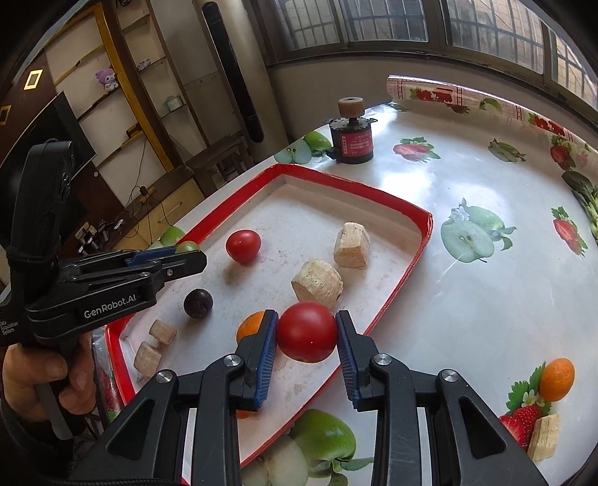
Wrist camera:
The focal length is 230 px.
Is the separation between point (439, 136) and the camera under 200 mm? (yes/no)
no
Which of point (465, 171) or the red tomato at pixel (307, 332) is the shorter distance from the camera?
the red tomato at pixel (307, 332)
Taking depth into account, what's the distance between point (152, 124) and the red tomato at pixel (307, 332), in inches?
78.7 in
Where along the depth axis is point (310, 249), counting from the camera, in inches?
8.5 in
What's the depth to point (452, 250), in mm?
181 mm
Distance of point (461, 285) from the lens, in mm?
159 mm
